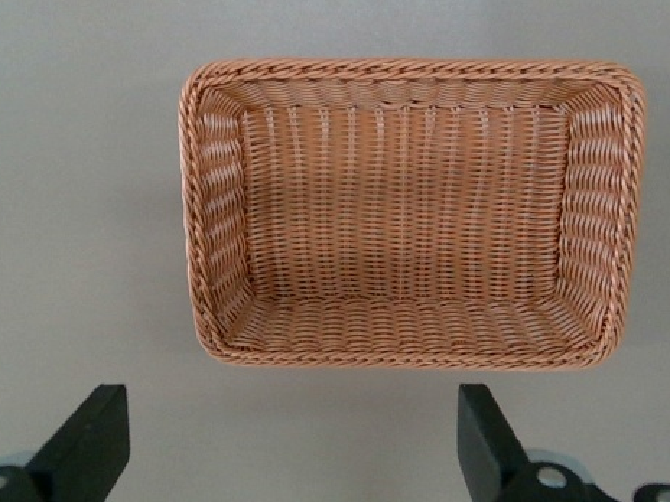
**Question:** Report the longest visible dimension of the brown basket. (in millimetres)
**Answer:** 339 millimetres, roughly.

**Question:** Tell me the width of the brown basket in the real world. (in millimetres)
**Answer:** roughly 238 millimetres

